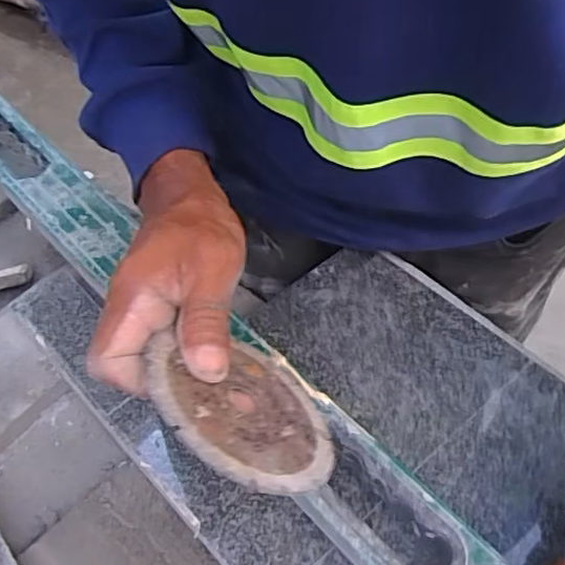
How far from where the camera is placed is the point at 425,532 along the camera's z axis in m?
0.34

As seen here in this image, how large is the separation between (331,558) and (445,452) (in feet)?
0.34

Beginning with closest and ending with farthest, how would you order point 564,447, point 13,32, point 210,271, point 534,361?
point 210,271 < point 564,447 < point 534,361 < point 13,32

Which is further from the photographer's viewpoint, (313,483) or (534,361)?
(534,361)

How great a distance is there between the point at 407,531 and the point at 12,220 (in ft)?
1.49

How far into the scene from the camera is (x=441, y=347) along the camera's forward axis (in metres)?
0.43

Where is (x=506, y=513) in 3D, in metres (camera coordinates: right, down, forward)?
(0.136, 0.140, 0.355)

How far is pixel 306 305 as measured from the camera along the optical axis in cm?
46.5

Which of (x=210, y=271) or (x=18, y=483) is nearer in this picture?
(x=210, y=271)

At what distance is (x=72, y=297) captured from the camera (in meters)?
0.48

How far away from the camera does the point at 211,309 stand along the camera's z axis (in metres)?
0.30

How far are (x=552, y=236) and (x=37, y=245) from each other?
1.494ft

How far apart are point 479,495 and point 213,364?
0.646 feet

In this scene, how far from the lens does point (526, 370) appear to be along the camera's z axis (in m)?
0.42

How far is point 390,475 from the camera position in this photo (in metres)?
0.35

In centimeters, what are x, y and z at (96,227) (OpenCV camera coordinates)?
(-15.0, -4.3, 49.4)

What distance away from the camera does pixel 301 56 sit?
30.8cm

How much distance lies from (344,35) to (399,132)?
71 mm

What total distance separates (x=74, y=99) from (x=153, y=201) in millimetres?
1966

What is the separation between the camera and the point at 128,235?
488mm

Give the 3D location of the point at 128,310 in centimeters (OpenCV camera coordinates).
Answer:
(-7.3, 1.4, 28.5)

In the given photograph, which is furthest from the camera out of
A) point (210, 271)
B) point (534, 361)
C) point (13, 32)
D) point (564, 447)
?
point (13, 32)

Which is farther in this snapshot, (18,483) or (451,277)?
(451,277)
